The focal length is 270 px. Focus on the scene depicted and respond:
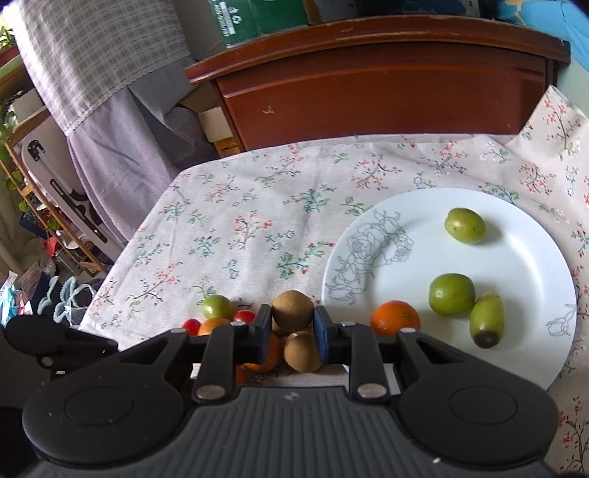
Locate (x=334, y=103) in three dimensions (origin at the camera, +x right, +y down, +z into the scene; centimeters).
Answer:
(5.5, -18.0, 30.6)

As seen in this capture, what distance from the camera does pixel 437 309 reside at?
0.158 m

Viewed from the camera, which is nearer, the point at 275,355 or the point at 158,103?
the point at 275,355

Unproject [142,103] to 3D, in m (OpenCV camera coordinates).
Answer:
(-0.302, -0.295, 0.446)

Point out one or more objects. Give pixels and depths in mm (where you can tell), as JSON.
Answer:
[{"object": "brown wooden cabinet", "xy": [387, 84], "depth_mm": 265}, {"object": "wooden shelf", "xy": [45, 206]}]

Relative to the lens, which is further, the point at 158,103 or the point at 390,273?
the point at 158,103

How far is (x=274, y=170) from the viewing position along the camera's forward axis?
1.175 ft

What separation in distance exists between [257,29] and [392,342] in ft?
1.082

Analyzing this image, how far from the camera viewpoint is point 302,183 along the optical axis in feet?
1.049

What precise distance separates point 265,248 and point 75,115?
21.93 inches

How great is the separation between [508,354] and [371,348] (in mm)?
134

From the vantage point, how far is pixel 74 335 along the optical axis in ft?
0.450

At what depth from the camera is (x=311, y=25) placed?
8.74 inches

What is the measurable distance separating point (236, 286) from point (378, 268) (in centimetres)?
12.6

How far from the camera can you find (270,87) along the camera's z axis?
30.7cm

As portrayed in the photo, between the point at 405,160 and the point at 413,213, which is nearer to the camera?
the point at 413,213

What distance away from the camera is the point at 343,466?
0.118 feet

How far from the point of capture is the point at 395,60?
0.776ft
